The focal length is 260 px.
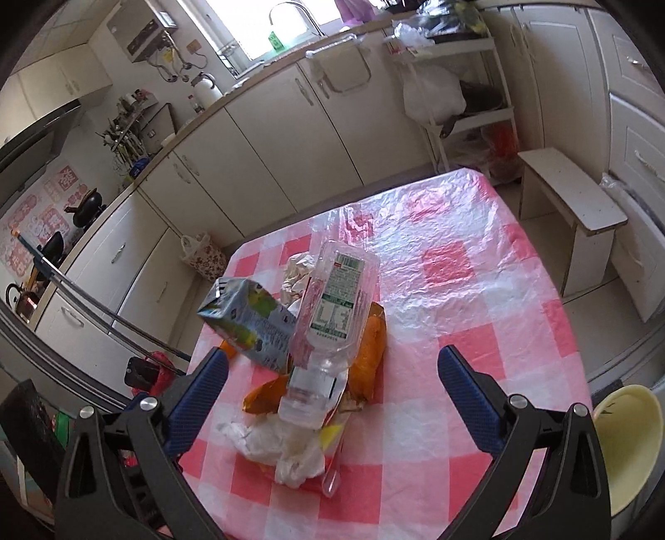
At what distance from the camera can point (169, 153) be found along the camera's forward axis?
1.000 meters

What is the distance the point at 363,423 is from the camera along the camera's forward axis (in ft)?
0.639

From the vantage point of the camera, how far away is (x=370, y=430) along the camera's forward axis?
0.188 meters

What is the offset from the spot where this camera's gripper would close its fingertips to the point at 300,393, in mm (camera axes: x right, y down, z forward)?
(-27, 57, 62)

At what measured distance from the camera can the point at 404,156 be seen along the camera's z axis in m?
1.002

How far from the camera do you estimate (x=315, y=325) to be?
19.5 centimetres

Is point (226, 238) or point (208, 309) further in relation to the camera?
point (226, 238)

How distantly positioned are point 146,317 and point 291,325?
1.192 metres

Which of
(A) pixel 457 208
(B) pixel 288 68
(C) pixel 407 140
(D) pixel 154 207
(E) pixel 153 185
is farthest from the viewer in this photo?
(D) pixel 154 207

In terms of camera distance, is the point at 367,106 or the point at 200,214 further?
the point at 200,214

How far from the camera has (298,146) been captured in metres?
1.012

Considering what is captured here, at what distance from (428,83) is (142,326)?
5.075 ft

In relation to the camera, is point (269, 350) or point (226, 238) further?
point (226, 238)

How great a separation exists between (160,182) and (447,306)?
4.818 ft

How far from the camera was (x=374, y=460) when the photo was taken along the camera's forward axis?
6.57 inches

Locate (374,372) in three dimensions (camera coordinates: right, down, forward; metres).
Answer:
(0.035, 0.079, 0.201)

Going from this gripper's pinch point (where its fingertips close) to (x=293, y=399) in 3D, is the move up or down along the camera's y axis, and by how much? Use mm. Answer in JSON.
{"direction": "down", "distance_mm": 62}

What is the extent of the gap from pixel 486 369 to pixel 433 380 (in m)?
0.046

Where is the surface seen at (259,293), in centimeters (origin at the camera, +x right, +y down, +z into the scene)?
(-6.1, 1.3, 20.9)

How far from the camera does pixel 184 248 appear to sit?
4.438 ft

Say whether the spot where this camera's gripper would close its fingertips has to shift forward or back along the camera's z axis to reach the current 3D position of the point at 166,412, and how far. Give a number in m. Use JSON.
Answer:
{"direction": "back", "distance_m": 0.067}

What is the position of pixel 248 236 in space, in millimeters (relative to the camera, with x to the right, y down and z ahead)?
(-473, -233, 1380)

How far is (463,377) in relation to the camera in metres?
0.082

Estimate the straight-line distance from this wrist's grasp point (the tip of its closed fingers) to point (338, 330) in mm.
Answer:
66

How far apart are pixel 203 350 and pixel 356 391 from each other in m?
0.296

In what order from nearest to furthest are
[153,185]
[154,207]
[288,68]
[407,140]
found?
[288,68], [407,140], [153,185], [154,207]

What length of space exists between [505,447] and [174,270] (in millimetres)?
1558
